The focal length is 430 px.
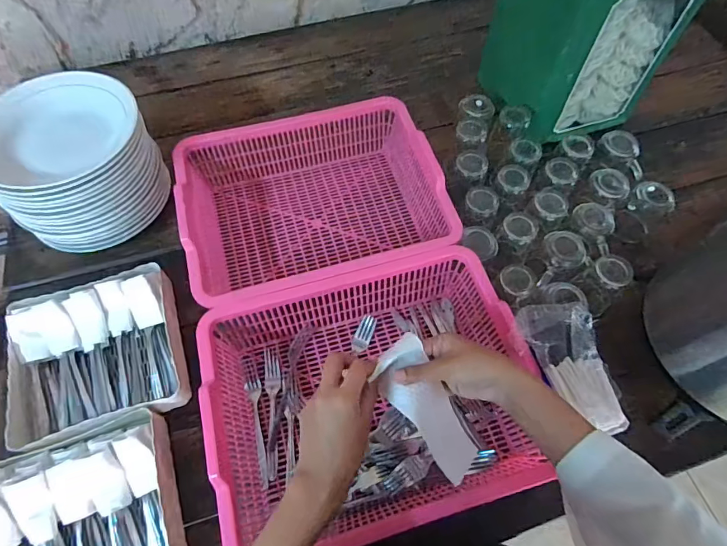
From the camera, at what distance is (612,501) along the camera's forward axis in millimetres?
364

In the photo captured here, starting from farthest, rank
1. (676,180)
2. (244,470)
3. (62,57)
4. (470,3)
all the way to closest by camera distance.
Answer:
(470,3) → (62,57) → (676,180) → (244,470)

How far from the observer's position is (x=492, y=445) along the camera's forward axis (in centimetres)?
58.4

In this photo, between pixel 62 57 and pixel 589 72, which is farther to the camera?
pixel 62 57

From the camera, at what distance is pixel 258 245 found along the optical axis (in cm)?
72.7

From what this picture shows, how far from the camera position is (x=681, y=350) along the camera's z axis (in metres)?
0.532

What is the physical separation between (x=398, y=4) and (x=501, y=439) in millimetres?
1021

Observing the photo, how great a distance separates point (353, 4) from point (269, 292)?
81.3 cm

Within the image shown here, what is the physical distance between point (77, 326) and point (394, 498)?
0.493 metres

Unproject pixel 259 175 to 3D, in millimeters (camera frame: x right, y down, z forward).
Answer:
(-188, -177, 786)

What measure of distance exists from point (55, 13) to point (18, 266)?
545 millimetres

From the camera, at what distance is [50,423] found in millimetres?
582

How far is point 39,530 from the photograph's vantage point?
1.638ft

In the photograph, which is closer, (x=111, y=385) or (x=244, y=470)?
(x=244, y=470)

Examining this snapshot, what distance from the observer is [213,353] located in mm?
545

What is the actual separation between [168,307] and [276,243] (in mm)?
198

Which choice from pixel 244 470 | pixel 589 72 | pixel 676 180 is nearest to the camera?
pixel 244 470

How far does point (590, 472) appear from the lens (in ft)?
1.245

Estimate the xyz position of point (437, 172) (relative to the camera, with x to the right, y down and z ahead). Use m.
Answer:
(0.112, -0.152, 0.653)

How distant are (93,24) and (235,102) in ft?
1.149

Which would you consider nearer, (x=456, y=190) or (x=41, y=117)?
(x=41, y=117)

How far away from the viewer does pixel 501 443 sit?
0.587m

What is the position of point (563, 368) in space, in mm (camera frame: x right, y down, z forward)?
(234, 111, 505)
